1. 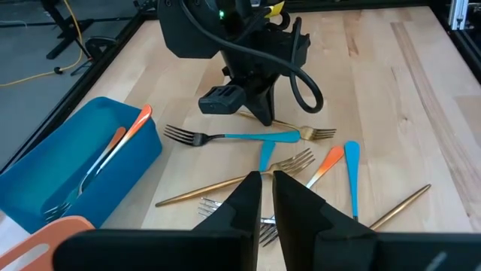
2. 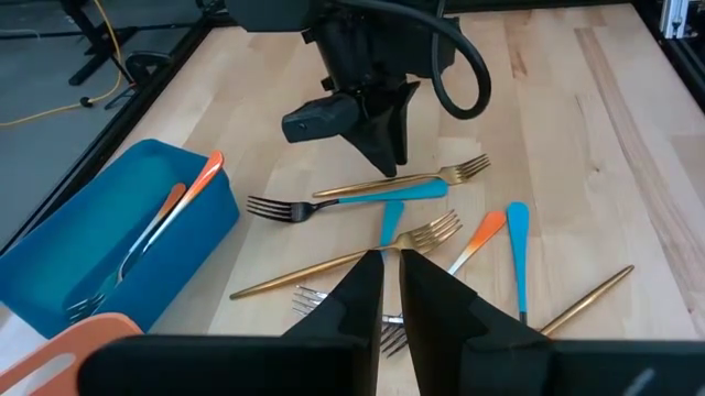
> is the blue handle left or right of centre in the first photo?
Right.
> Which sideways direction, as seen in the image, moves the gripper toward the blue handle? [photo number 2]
Right.
